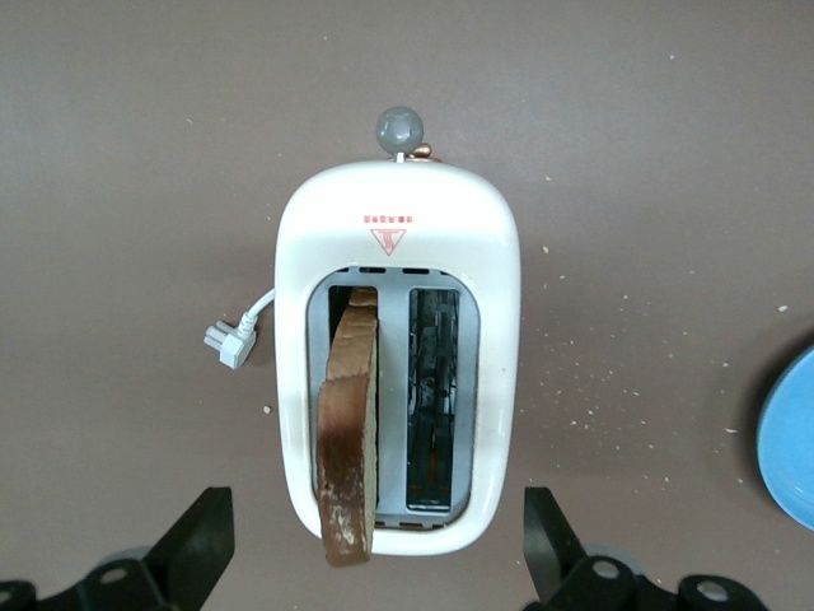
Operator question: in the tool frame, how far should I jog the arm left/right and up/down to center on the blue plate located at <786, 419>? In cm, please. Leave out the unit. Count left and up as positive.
[-32.1, -4.9]
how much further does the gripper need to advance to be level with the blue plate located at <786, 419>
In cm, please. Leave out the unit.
23.8
